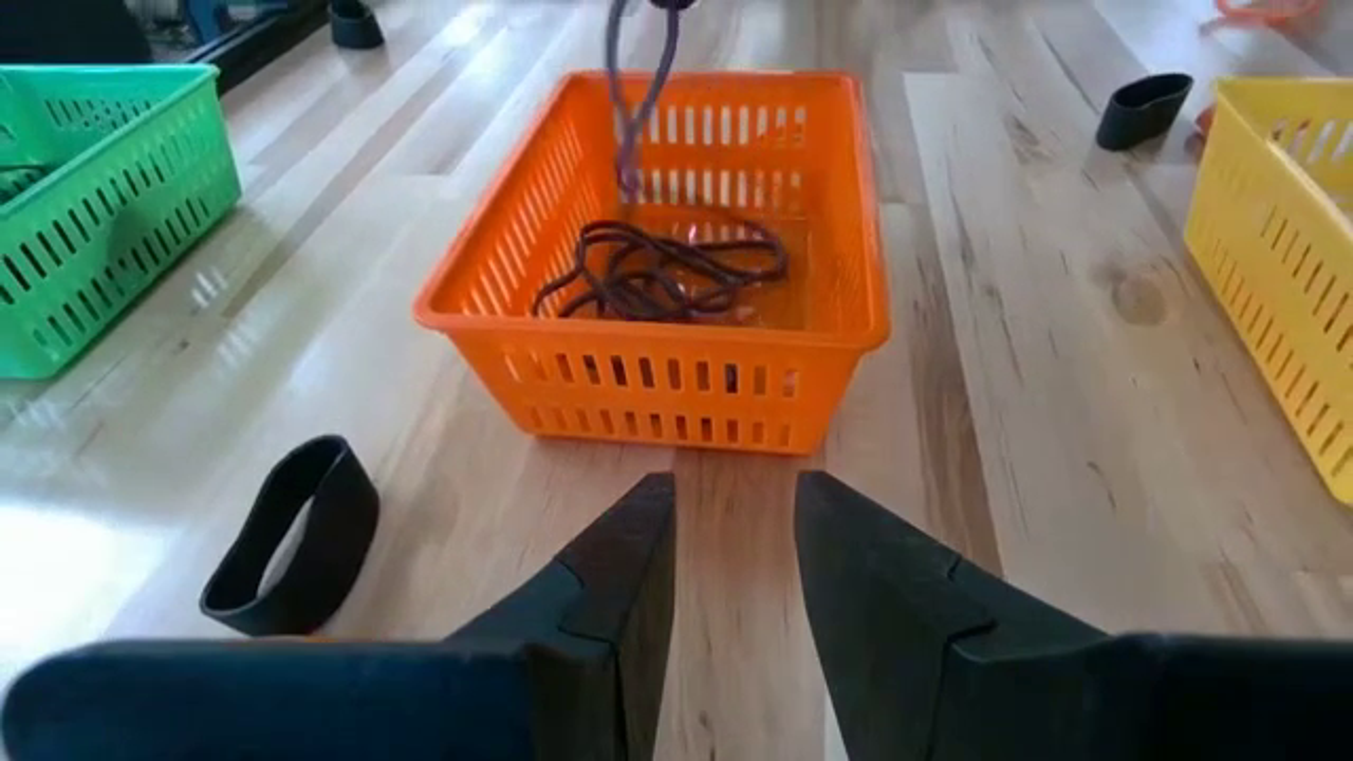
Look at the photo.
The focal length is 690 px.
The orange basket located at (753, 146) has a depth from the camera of 26.7 cm.
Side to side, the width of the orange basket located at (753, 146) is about 11.2 cm.
